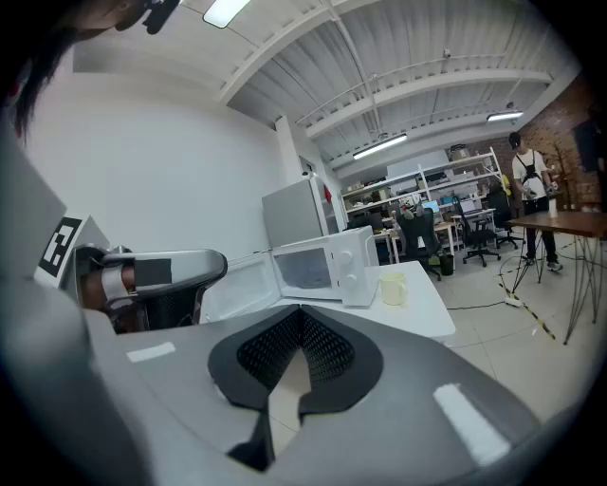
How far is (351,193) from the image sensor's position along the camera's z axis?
306.0cm

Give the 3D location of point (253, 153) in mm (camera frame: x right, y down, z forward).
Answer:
(-524, -909, 1338)

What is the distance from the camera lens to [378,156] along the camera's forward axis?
2956mm

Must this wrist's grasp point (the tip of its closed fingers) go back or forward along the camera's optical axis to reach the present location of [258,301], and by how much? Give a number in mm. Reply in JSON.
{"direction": "forward", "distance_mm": 432}

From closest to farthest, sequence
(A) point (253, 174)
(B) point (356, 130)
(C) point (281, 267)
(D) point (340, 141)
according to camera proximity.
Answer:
(C) point (281, 267), (A) point (253, 174), (B) point (356, 130), (D) point (340, 141)

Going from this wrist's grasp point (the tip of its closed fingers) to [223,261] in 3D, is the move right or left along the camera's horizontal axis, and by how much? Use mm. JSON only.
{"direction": "left", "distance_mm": 60}

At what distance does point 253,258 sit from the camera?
557 mm

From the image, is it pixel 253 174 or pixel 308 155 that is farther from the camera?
pixel 308 155

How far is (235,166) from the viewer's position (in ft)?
3.722

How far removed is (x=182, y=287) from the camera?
84 millimetres

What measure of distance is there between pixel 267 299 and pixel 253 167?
126.9cm

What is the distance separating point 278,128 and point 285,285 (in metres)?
2.113

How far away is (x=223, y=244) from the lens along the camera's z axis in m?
0.940

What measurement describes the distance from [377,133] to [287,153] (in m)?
2.098

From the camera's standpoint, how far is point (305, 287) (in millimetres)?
606

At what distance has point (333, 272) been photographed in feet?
1.529

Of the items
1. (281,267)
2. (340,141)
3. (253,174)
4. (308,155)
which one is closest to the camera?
(281,267)

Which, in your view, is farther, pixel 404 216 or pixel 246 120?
pixel 404 216

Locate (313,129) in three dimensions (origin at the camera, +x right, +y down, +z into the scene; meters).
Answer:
(0.164, -1.778, 1.986)

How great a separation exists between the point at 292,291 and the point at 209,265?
1.793 feet

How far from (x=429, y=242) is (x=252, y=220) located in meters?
2.125

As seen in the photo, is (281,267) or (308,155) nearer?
(281,267)

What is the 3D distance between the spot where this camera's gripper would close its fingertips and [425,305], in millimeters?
410

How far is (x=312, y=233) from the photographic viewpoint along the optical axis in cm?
103.0

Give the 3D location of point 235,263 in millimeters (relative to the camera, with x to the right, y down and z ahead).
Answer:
(-248, 89, 494)

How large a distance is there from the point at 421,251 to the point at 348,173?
8.798 feet

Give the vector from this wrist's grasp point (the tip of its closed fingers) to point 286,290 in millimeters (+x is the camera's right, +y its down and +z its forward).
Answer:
(-67, 179, 513)
